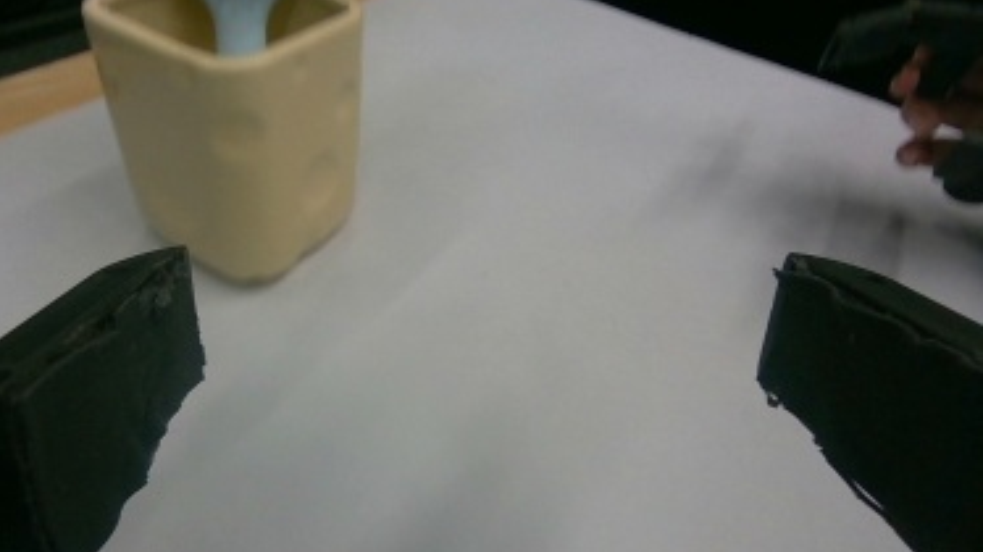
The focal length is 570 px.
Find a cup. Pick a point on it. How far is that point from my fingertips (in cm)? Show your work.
Where the fingertips would meet: at (474, 288), depth: about 11.4 cm
Cup: at (224, 119), depth: about 19.6 cm
Ahead = object depth - fingertip depth = 19.6 - 11.4 = 8.2 cm
Right of the fingertips: about -7.9 cm
Down from the fingertips: about -5.3 cm
Distance = sqrt(ahead^2 + right^2 + down^2) = sqrt(8.2^2 + (-7.9)^2 + (-5.3)^2) = 12.6 cm
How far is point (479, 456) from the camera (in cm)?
21.9
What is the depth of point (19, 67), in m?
1.540
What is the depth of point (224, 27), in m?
0.234
